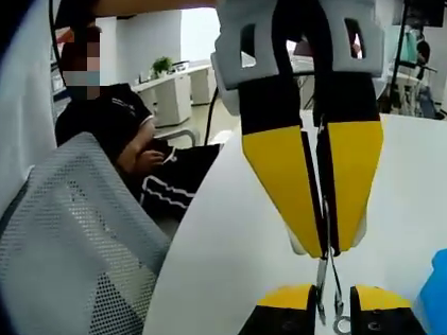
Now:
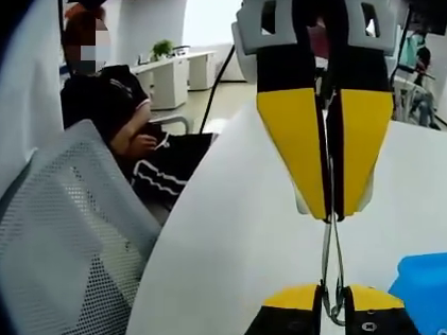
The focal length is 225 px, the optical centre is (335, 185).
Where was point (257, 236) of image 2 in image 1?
[274, 242]
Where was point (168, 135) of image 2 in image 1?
[174, 149]
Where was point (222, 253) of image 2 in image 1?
[238, 263]
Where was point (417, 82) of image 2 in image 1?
[420, 76]
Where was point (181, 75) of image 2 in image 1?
[183, 90]
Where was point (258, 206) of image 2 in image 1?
[273, 210]
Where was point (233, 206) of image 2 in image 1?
[246, 212]
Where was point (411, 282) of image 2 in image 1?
[446, 276]
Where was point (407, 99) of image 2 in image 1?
[411, 94]
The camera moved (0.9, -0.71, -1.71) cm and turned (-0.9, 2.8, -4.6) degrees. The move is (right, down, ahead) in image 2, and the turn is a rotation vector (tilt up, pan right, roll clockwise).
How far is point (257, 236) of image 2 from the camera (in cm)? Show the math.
In image 1: (274, 242)
Lens distortion: too large to triangulate
Estimated depth ≈ 23.3 cm
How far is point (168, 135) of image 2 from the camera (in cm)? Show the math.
In image 1: (174, 149)
Lens distortion: too large to triangulate
Estimated depth ≈ 73.0 cm
